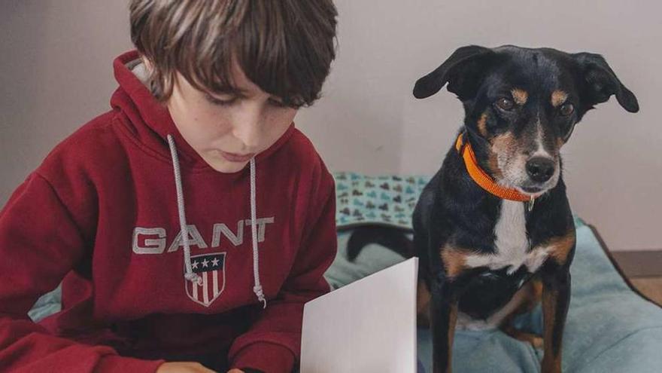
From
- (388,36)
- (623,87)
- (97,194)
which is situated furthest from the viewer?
(388,36)

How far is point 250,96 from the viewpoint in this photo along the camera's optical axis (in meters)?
0.81

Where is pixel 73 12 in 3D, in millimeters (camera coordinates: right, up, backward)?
(-585, 395, -1702)

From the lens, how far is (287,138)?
1.07 m

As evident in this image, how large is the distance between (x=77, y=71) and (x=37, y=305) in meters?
0.57

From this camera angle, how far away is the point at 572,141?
1.92 meters

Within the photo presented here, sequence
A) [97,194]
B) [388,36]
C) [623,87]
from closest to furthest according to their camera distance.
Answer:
[97,194]
[623,87]
[388,36]

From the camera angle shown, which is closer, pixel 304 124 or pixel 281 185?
pixel 281 185

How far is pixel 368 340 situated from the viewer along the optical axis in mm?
934

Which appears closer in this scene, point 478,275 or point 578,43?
point 478,275

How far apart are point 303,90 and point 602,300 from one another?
3.25 ft

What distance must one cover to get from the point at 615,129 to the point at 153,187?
133 cm

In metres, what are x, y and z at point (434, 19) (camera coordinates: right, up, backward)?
(0.25, 0.40, -1.79)

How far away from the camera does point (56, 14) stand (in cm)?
170

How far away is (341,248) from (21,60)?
2.81ft

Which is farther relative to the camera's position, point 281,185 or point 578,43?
point 578,43

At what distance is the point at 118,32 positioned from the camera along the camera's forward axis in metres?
1.74

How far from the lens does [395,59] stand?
5.98 ft

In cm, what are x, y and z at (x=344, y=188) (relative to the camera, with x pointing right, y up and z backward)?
(3, -1, -188)

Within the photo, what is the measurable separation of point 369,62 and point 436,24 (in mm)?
182

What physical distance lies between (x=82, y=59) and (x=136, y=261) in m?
0.89

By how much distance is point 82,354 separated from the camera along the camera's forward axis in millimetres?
909

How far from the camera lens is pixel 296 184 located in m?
1.11
